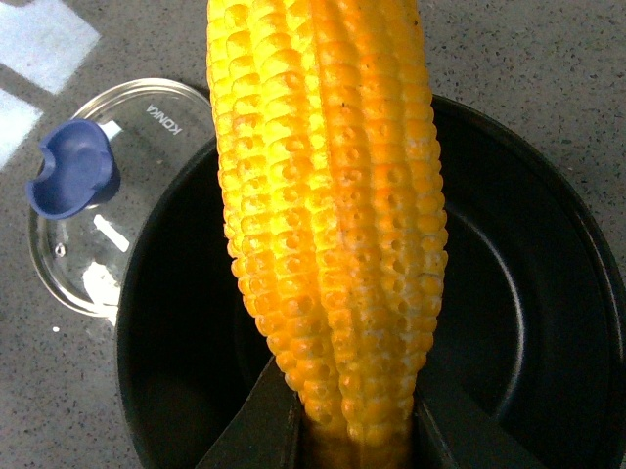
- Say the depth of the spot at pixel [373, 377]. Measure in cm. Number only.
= 6.9
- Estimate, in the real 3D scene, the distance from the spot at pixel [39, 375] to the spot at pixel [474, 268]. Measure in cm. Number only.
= 27.6
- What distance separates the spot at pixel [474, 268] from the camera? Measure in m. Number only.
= 0.192
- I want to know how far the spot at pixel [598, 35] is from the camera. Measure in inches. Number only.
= 7.9
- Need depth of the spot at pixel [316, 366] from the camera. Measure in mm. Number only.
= 69
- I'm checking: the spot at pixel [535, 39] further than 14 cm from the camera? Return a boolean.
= true
